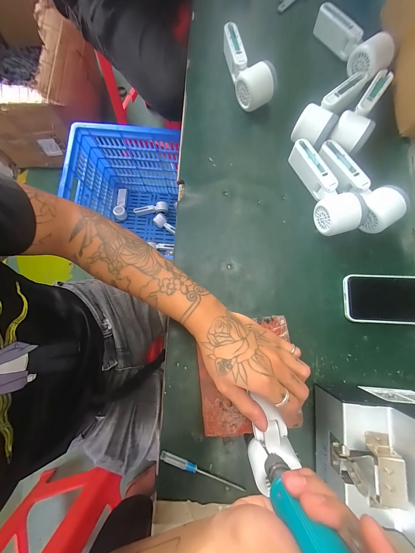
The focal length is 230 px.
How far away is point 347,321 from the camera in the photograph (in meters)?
0.361

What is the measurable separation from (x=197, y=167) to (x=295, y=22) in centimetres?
45.6

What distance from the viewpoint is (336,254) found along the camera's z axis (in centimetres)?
38.0

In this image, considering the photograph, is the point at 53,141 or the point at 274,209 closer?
the point at 274,209

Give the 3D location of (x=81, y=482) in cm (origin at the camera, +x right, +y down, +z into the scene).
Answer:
(-46.8, 76.4, 84.6)

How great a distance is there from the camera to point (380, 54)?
1.275ft

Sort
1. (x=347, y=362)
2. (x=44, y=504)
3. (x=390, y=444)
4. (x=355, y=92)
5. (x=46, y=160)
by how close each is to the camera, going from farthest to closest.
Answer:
(x=46, y=160)
(x=44, y=504)
(x=355, y=92)
(x=347, y=362)
(x=390, y=444)

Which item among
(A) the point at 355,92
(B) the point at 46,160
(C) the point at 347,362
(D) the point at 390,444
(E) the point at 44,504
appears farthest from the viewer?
(B) the point at 46,160

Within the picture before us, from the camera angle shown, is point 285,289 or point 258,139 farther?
point 258,139

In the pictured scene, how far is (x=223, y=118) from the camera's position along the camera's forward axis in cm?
41.4

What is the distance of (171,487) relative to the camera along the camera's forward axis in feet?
1.055

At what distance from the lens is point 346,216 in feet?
1.115

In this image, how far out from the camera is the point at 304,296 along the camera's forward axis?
1.225 feet

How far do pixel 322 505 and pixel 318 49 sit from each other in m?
0.726

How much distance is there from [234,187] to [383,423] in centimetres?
38.8

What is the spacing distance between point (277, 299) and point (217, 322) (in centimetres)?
14.0

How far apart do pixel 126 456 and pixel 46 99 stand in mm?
1243

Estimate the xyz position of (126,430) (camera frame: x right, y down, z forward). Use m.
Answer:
(-0.166, 0.314, 0.464)

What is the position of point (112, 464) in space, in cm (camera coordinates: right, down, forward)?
(-19.0, 37.7, 45.7)

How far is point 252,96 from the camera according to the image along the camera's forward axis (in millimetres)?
398

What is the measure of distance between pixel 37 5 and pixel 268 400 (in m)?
1.649

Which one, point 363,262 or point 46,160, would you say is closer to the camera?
point 363,262

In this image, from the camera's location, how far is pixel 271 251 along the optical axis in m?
0.382
